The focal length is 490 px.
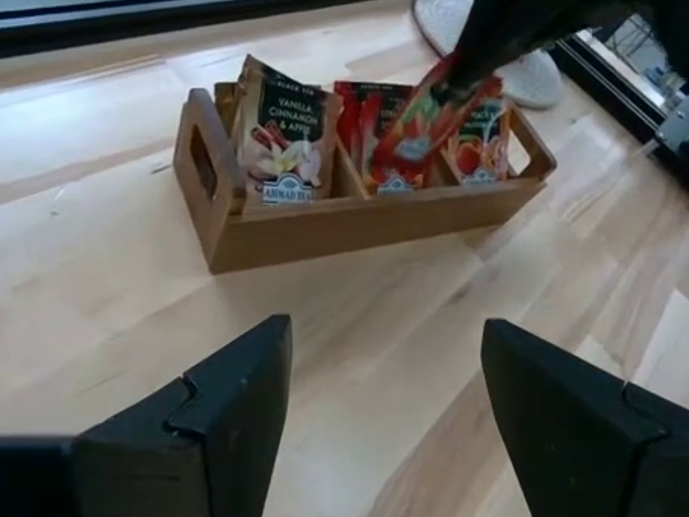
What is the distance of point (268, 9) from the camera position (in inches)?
16.24

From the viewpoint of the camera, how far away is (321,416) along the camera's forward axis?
0.801 ft

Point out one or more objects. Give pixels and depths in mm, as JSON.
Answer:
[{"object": "red sachet", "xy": [421, 120], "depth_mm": 296}]

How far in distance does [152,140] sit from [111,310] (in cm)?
11.5

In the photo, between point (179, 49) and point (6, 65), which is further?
point (179, 49)

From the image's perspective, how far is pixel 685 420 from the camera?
0.062m

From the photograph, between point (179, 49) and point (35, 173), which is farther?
point (179, 49)

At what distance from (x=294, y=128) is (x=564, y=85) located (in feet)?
1.522

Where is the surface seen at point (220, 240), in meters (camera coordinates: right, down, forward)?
(-0.061, -0.009, 0.242)

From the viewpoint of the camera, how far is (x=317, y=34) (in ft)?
1.412

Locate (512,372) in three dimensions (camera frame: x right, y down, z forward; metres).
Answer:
(0.031, 0.021, 0.090)

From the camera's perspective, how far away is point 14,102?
27.3 centimetres

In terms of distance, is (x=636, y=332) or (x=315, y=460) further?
(x=636, y=332)

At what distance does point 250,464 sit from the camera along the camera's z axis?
0.248ft

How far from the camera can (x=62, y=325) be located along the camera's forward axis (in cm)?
22.0

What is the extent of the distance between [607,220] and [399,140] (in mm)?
271

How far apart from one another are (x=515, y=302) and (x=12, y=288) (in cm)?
29.7

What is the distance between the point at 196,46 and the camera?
1.174 feet
